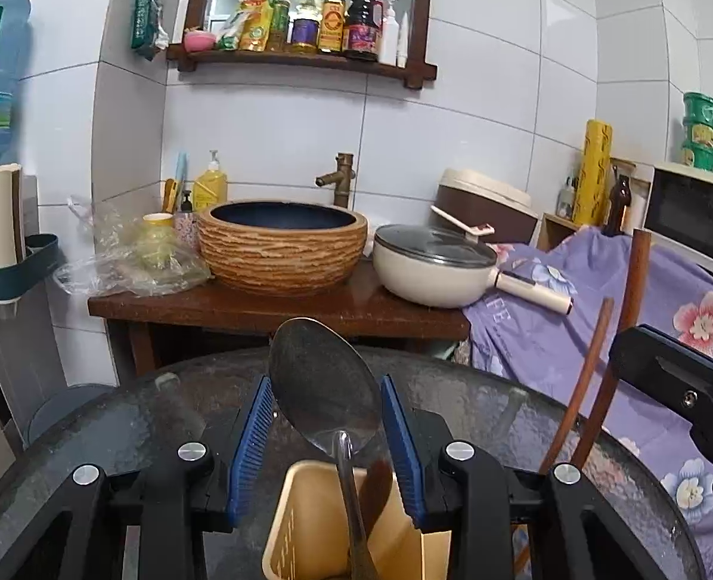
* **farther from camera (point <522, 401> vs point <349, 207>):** Point <349, 207>
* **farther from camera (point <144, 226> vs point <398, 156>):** Point <398, 156>
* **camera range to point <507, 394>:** 0.513m
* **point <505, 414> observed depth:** 0.465m
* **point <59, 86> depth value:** 0.469m
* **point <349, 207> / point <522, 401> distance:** 0.763m
